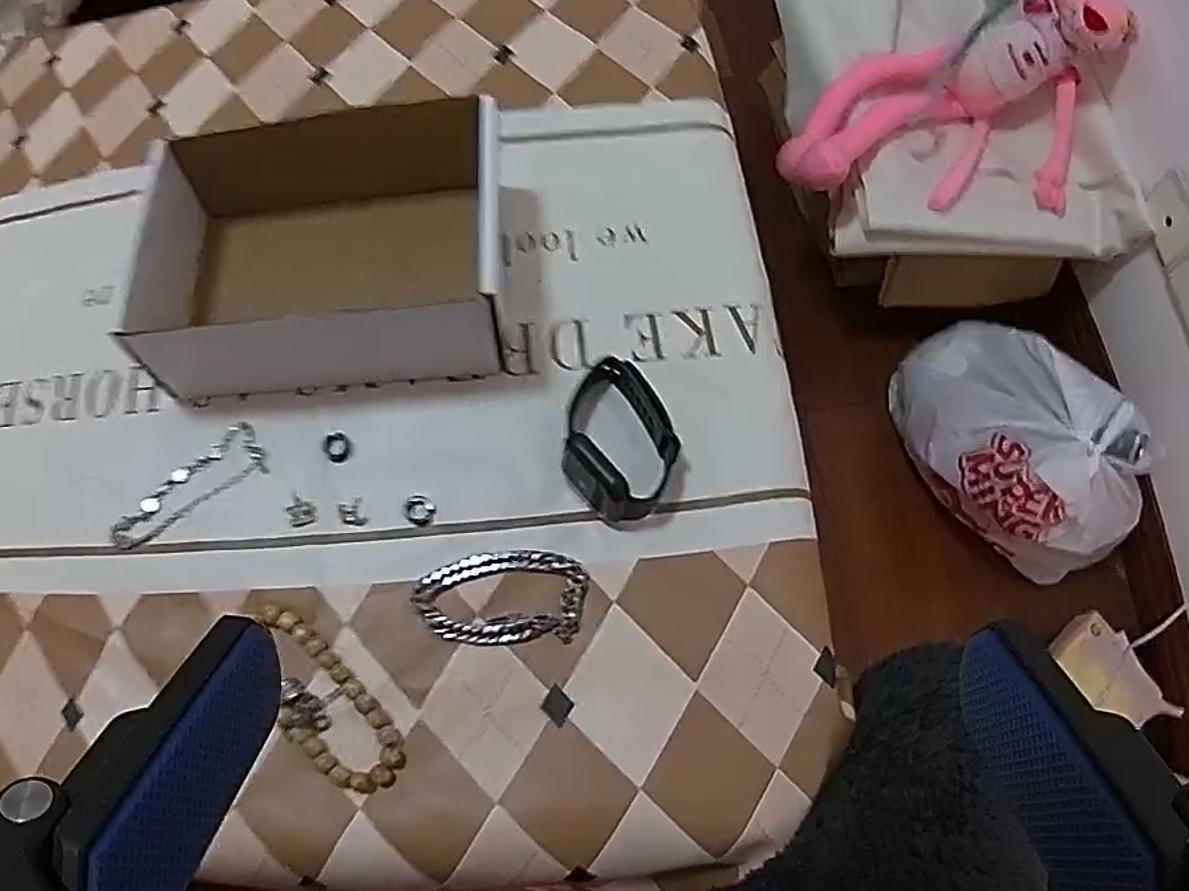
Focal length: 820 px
(1) Is it accurate to tell a viewer of this photo that the black smartwatch sits on the right side of the pink plush toy?
Solution: no
(2) If a caption for this image read 'the pink plush toy is on the left, the black smartwatch is on the right', would the caption contain an error?
Solution: yes
(3) If this photo were printed on thin paper, held up to a light and viewed from the back, on which side would the cardboard box at x=311, y=252 be: left or right?
Solution: right
